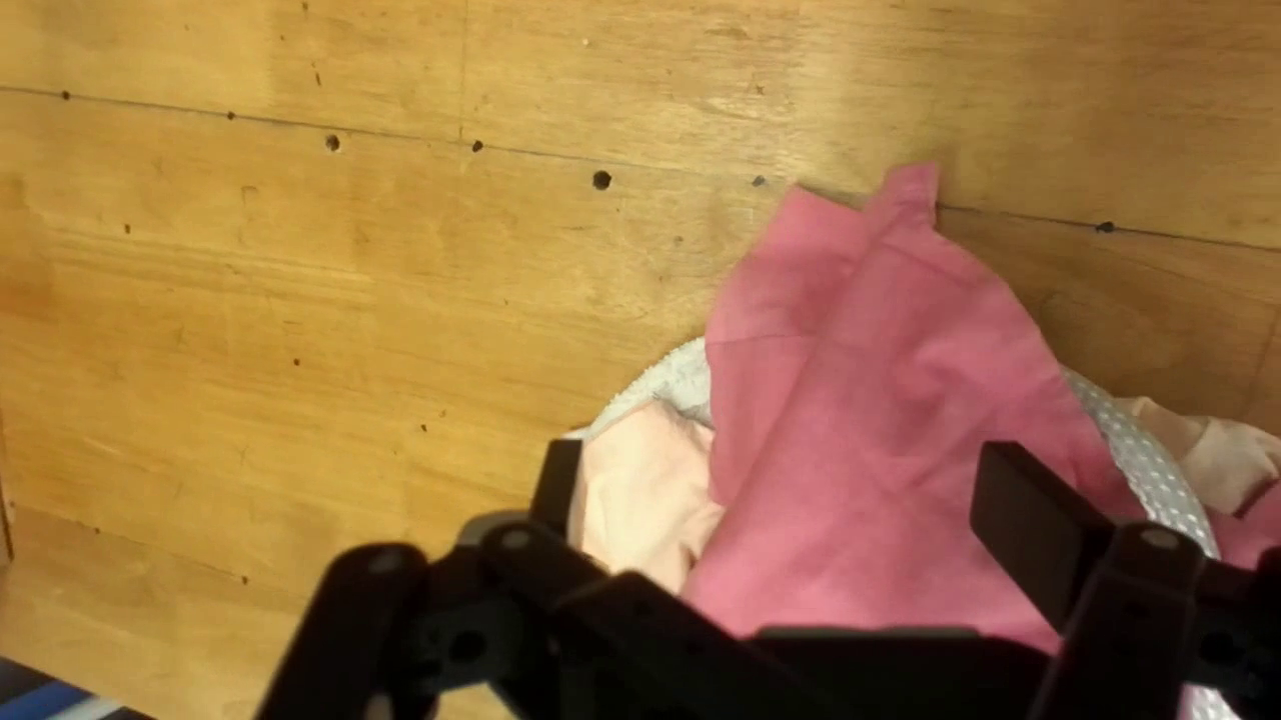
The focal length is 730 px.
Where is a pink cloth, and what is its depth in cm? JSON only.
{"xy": [883, 361], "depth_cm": 24.0}
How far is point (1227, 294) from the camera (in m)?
0.29
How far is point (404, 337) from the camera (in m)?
0.42
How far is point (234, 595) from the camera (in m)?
0.51
